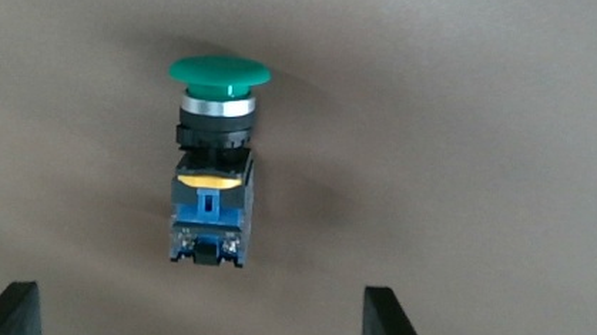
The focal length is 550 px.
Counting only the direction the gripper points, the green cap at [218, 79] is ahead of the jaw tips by 43 mm.
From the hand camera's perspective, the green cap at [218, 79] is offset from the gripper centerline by 62 mm up.
